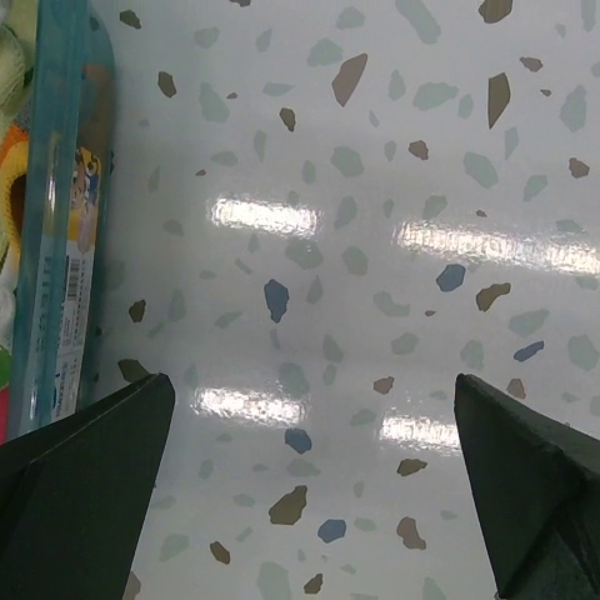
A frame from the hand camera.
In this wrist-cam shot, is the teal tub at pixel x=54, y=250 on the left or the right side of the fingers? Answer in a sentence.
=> To grasp the teal tub at pixel x=54, y=250, the jaws have to slide left.
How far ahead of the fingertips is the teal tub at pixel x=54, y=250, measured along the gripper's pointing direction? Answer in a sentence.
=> In the pointing direction, the distance still to close between the jaws and the teal tub at pixel x=54, y=250 is 2 in.
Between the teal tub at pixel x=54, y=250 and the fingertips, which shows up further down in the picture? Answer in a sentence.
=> In the picture, the fingertips appear further down.
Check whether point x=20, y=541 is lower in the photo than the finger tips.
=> Yes.
